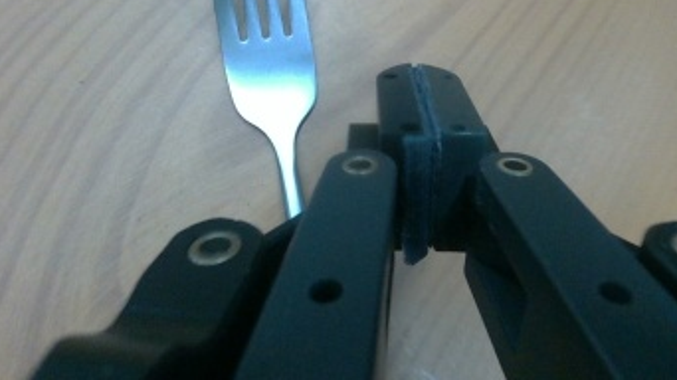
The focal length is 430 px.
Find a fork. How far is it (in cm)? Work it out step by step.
Pixel: (268, 58)
Endpoints: (225, 65), (311, 51)
Size in pixels = √((311 − 225)² + (65 − 51)²) = 87 px
Real size ≈ 2.3 cm
Distance from the camera = focal length × real size ÷ size in pixels = 430 × 2.3 ÷ 87 = 11.4 cm
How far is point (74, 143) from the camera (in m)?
0.105
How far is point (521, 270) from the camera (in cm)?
6.4
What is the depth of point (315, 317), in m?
0.050
